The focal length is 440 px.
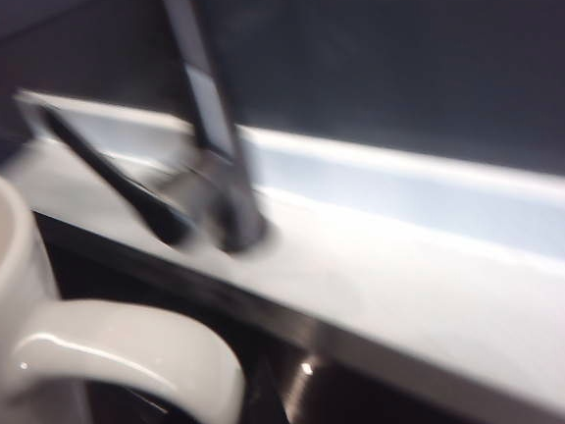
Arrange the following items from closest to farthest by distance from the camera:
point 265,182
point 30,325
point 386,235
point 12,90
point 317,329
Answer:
point 30,325
point 317,329
point 386,235
point 265,182
point 12,90

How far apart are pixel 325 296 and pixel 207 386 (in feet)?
0.774

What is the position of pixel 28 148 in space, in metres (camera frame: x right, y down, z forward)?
(-0.316, -0.079, 0.556)

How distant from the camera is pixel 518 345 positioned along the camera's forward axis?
26.0 centimetres

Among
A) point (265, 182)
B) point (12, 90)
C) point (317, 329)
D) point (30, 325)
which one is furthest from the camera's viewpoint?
point (12, 90)

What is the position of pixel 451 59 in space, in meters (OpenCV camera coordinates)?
(0.102, -0.092, 0.269)

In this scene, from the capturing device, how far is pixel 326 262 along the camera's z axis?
0.333 metres

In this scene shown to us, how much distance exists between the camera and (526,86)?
25.8cm

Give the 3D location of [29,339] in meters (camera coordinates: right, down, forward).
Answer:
(-0.042, 0.021, 0.074)

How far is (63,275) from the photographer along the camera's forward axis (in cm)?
36.4

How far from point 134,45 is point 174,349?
37.6 centimetres

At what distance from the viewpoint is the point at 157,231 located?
0.283m

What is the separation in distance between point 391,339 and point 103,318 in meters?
0.227

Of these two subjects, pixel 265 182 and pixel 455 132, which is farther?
pixel 265 182

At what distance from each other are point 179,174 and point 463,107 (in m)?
0.186

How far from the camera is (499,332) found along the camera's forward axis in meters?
0.269

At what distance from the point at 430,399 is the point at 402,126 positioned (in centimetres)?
17.6

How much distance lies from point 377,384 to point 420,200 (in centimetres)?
13.4

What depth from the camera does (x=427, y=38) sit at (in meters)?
0.269

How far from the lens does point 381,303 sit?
297mm

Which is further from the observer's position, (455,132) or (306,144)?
(306,144)

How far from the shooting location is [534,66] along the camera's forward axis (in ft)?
0.818

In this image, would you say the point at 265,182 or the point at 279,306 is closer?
the point at 279,306
